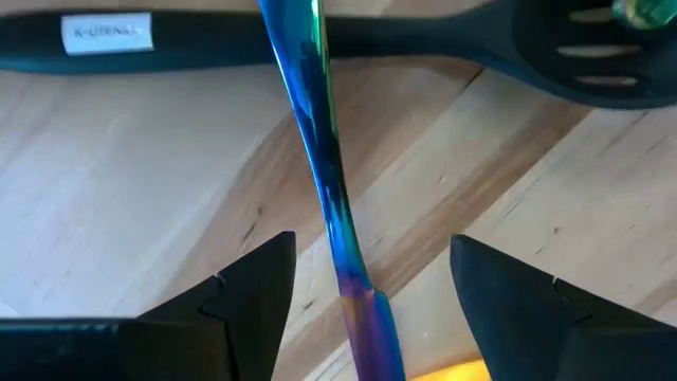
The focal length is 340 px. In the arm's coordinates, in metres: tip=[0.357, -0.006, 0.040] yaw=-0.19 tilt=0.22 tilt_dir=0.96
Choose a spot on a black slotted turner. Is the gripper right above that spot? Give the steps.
Black slotted turner: pixel (391, 37)
Where the gripper would land: (360, 231)
Error right in the picture ≈ 0.008 m
Error up in the picture ≈ 0.069 m
Picture right, in the arm's axes = (cos(yaw), sin(yaw)) = (cos(-0.19), sin(-0.19)) = (0.982, -0.189)
Picture up, in the arm's axes = (-sin(yaw), cos(yaw)) = (0.189, 0.982)
Move = error right × picture right + error up × picture up = 0.008 × (0.982, -0.189) + 0.069 × (0.189, 0.982) = (0.021, 0.066) m
Goal = tip + move = (0.357, -0.006) + (0.021, 0.066) = (0.378, 0.060) m
Distance to move = √(0.021² + 0.066²) = 0.069 m
Lined up (within 0.02 m)? 0.069 ≥ 0.02, so no
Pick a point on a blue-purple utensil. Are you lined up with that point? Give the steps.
Blue-purple utensil: pixel (330, 201)
Where the gripper would land: (360, 231)
Error right in the picture ≈ -0.012 m
Error up in the picture ≈ 0.013 m
Picture right, in the arm's axes = (cos(yaw), sin(yaw)) = (cos(-0.19), sin(-0.19)) = (0.982, -0.189)
Picture up, in the arm's axes = (-sin(yaw), cos(yaw)) = (0.189, 0.982)
Move = error right × picture right + error up × picture up = -0.012 × (0.982, -0.189) + 0.013 × (0.189, 0.982) = (-0.009, 0.015) m
Goal = tip + move = (0.357, -0.006) + (-0.009, 0.015) = (0.348, 0.009) m
Distance to move = √((-0.009)² + 0.015²) = 0.017 m
Lined up (within 0.02 m)? 0.017 < 0.02, so yes
